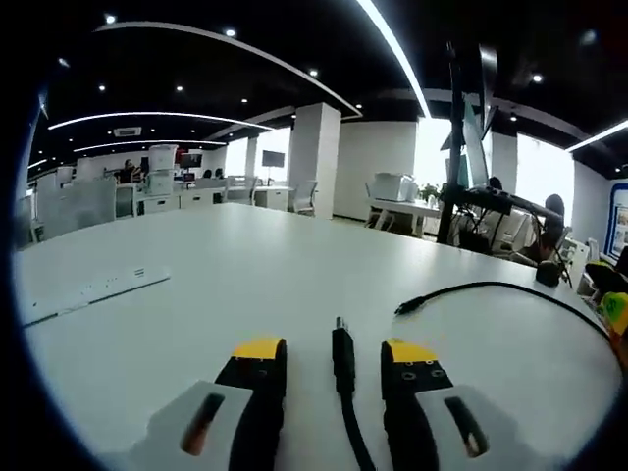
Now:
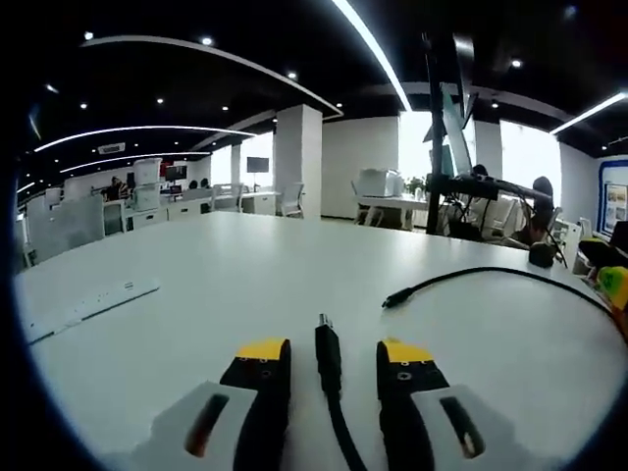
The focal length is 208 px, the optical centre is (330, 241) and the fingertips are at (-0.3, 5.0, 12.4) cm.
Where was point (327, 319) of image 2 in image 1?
[344, 322]
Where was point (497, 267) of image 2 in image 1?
[504, 282]
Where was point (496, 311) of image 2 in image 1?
[500, 325]
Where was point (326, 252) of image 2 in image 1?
[339, 253]
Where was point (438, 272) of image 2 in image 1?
[447, 282]
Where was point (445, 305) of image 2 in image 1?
[453, 316]
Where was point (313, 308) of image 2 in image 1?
[326, 309]
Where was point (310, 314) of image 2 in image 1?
[321, 316]
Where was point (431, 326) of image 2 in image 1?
[439, 335]
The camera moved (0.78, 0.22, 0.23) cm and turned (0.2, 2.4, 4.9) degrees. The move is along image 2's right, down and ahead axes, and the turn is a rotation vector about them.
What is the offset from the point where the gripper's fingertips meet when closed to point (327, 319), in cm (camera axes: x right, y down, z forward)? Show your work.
Match in image 1: (344, 322)
Lens distortion: too large to triangulate
Depth by eye ≈ 14.4 cm
Right of the camera ≈ -0.2 cm
Down from the camera ≈ 5.7 cm
From the fingertips = (right, down, depth) - fingertips = (-0.2, 5.7, 14.4) - (-0.3, 5.0, 12.4) = (0.1, 0.7, 2.0) cm
Between the fingers? no
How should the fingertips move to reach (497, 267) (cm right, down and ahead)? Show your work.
Match in image 1: (504, 282)
Lens distortion: too large to triangulate
Depth by eye ≈ 22.8 cm
Right of the camera ≈ 24.2 cm
Down from the camera ≈ 3.8 cm
From the fingertips = (right, down, depth) - fingertips = (24.2, 3.8, 22.8) - (-0.3, 5.0, 12.4) = (24.5, -1.2, 10.4) cm
Between the fingers? no
